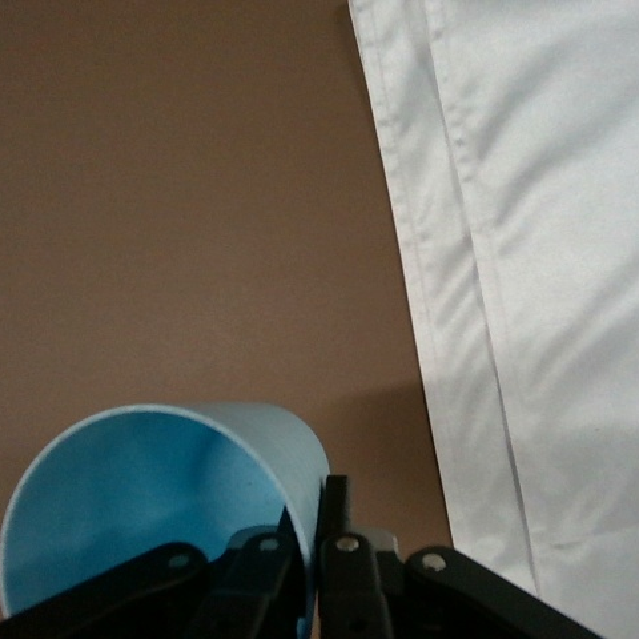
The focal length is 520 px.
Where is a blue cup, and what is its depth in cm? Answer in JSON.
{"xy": [149, 475], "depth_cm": 17.2}
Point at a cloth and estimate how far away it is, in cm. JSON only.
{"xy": [578, 149], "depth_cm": 30.2}
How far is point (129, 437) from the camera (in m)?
0.163
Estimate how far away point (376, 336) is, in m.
0.310
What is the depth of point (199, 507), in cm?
19.0
